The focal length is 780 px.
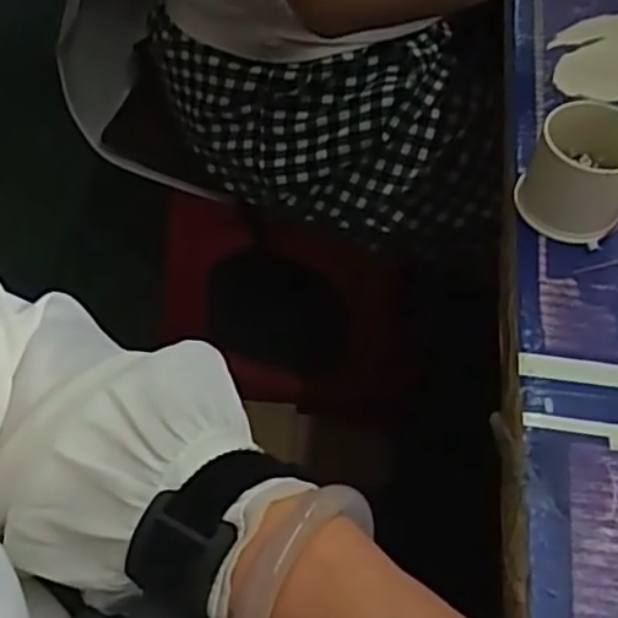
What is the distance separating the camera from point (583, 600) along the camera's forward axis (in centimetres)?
30.6

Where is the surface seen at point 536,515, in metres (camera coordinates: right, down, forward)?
(0.094, 0.085, 0.324)

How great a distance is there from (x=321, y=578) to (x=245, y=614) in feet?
0.112

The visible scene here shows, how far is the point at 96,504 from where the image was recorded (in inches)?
10.91

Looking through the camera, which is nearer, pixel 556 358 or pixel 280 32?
pixel 556 358

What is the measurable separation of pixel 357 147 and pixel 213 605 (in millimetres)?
455

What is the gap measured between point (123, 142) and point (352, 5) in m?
0.351

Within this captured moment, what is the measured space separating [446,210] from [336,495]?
17.73 inches

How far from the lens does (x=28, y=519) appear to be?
0.939ft

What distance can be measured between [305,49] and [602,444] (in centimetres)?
41.4

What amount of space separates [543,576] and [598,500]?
1.69 inches

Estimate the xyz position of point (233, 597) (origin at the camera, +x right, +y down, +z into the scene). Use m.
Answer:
(-0.024, 0.092, 0.251)

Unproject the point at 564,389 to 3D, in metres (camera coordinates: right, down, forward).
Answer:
(0.116, 0.037, 0.358)

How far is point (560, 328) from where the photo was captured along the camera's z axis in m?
0.379

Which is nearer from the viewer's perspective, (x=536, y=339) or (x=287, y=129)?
(x=536, y=339)

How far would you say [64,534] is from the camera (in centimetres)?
28.5

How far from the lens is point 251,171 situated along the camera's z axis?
0.662 m

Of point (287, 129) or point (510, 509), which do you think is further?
point (287, 129)

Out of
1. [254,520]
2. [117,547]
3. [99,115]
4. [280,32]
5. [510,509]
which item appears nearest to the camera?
[254,520]

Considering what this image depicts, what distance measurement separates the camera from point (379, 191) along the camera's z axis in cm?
66.9

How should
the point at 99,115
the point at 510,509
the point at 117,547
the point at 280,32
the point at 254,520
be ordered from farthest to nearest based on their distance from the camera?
the point at 99,115 > the point at 280,32 > the point at 510,509 > the point at 117,547 > the point at 254,520

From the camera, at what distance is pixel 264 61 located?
63.8cm

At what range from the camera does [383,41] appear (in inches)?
25.24
